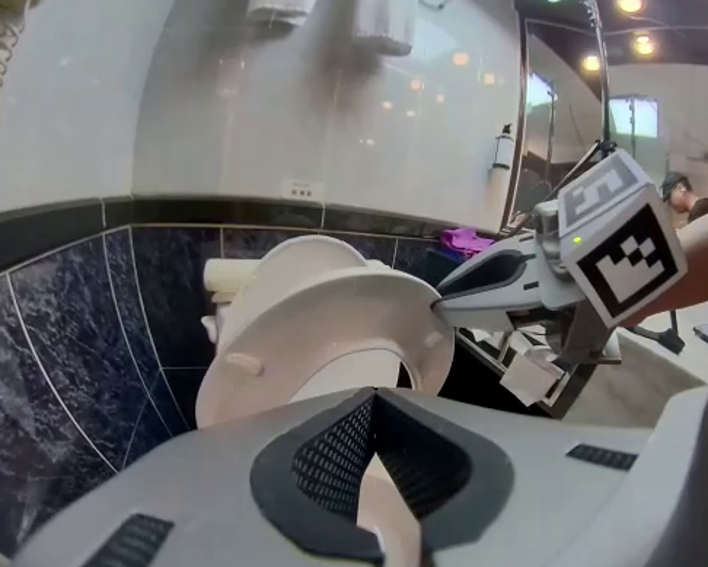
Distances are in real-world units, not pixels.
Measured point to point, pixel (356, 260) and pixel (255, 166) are 12.6 in apart.
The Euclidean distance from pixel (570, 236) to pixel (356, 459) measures 6.3 in.
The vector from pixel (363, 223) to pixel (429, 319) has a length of 16.7 in.
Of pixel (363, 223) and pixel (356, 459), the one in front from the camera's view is pixel (356, 459).
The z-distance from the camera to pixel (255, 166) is 17.5 in.
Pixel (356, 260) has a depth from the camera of 15.6 in.
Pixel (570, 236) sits 3.5 in from the camera.
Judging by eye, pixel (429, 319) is 8.0 in from the camera.
